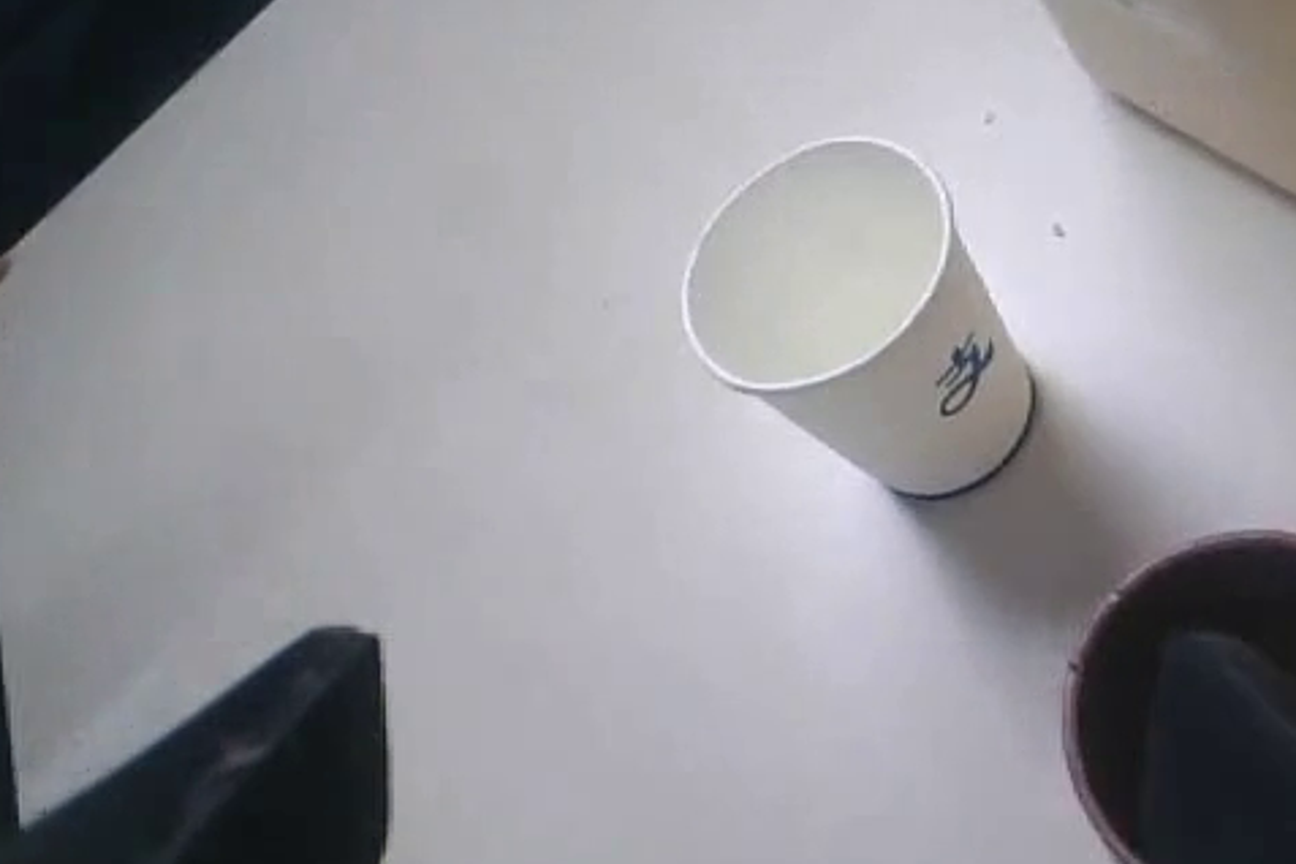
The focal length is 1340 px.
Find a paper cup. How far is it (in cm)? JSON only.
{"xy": [835, 302], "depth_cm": 37.8}
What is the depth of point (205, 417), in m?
0.583
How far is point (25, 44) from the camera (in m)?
0.821
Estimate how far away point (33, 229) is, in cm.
78.1
